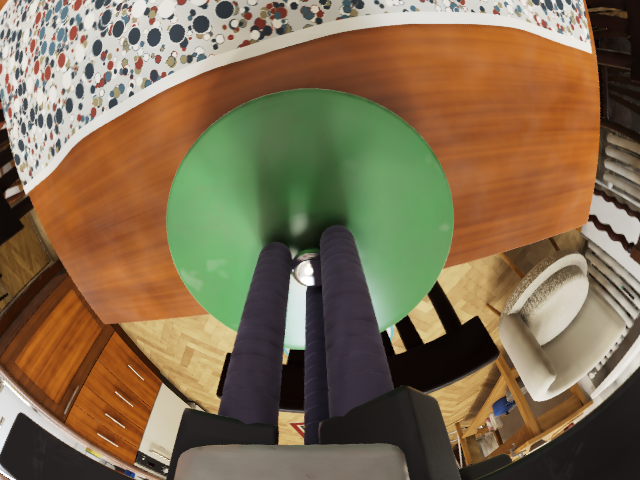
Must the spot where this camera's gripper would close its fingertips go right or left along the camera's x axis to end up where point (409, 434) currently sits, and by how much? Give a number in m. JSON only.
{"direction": "right", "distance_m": 0.020}

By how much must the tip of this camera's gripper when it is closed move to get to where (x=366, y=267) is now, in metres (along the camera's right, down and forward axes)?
(0.031, 0.007, 0.006)

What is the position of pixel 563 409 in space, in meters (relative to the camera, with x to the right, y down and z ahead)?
(1.643, 1.144, 0.948)

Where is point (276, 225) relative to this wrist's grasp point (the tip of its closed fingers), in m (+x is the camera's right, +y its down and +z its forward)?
(-0.017, -0.016, -0.009)

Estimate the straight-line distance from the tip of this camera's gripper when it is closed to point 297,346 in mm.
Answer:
79

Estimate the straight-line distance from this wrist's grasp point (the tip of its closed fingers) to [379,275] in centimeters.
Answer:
4.2

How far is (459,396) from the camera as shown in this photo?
6.678 ft

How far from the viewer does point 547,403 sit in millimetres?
1374

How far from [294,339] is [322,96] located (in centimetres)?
15.2

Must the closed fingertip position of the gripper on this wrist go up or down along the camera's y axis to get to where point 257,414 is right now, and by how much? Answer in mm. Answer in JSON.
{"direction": "down", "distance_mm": 35}

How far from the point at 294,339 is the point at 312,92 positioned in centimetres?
15.3

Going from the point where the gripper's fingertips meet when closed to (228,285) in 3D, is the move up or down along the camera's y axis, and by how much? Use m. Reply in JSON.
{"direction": "down", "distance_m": 0.018}

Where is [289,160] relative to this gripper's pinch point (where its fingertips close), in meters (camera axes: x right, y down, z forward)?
(-0.009, -0.046, -0.024)

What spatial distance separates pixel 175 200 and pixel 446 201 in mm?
145

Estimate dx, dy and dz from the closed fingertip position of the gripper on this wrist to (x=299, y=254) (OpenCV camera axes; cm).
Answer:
(-0.5, -0.2, -1.5)

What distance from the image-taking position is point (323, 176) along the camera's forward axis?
0.398 ft

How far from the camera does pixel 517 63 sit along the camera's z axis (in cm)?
15.9

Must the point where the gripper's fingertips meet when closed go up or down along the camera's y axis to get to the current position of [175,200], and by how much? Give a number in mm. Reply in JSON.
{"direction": "up", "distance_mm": 30}

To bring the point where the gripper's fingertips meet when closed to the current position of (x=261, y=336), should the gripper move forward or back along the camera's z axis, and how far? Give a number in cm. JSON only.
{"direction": "back", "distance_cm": 6.3}

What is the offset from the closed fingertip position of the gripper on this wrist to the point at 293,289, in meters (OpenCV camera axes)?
(-0.011, 0.020, 0.011)
